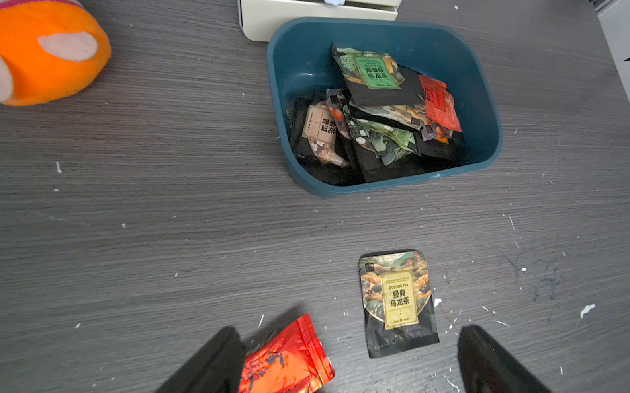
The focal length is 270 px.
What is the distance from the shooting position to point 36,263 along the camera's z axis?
0.228 m

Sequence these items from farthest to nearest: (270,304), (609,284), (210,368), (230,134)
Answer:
(609,284) → (230,134) → (270,304) → (210,368)

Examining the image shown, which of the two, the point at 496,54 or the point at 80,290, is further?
the point at 496,54

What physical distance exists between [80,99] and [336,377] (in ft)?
1.077

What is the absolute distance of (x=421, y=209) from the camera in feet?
1.005

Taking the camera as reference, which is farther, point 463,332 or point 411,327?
point 411,327

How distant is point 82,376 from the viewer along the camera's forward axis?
216mm

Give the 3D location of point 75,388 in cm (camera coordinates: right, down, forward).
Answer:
(-17.0, 12.9, 21.4)

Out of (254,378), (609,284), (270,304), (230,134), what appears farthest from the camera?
(609,284)

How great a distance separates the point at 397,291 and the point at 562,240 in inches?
10.78

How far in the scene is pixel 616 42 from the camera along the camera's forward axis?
1.696ft

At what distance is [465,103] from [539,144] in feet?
0.583

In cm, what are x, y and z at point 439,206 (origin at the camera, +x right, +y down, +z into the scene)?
(15.3, 1.1, 31.3)

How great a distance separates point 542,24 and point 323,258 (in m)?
0.591

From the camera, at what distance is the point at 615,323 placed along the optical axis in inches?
12.78

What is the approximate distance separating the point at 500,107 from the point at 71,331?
0.537 m

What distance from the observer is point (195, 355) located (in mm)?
87

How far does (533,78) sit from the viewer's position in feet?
1.352

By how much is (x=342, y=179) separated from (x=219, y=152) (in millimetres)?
125

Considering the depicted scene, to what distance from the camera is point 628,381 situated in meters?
0.307

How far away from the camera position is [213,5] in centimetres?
31.3

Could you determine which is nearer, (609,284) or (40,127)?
(40,127)

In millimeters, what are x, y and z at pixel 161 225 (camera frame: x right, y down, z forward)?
(-132, 24, 249)
